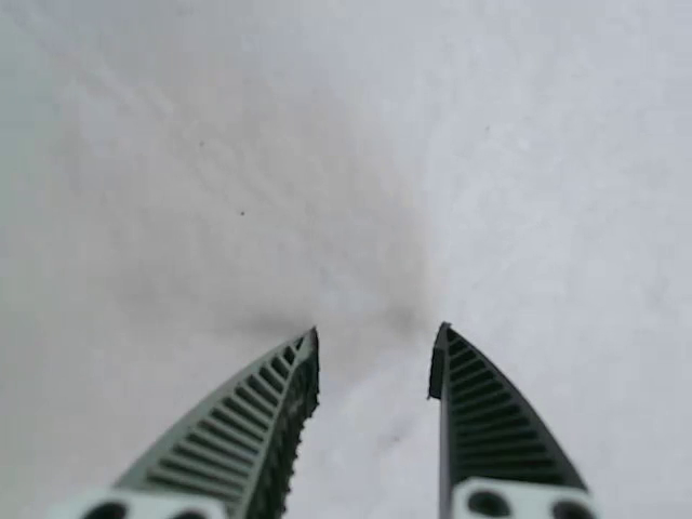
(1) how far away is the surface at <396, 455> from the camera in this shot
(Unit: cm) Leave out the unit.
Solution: 14.9
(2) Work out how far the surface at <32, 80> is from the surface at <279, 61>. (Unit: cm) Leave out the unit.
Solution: 6.5
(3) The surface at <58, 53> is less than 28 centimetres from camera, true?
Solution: yep
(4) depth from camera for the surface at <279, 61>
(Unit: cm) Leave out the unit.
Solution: 13.1
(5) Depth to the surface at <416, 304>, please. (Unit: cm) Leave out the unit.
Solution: 14.3
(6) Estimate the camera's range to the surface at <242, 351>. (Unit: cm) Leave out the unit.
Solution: 14.2
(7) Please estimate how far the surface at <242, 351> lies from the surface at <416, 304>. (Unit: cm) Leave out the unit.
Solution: 5.3
